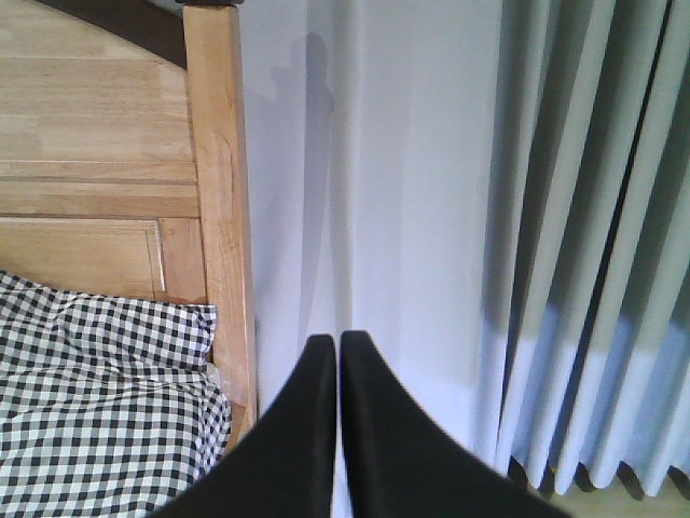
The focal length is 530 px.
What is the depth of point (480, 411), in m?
1.142
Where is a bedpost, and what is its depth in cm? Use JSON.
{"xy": [211, 27], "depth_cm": 69.8}
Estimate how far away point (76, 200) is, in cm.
80.4
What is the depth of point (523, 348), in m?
1.088
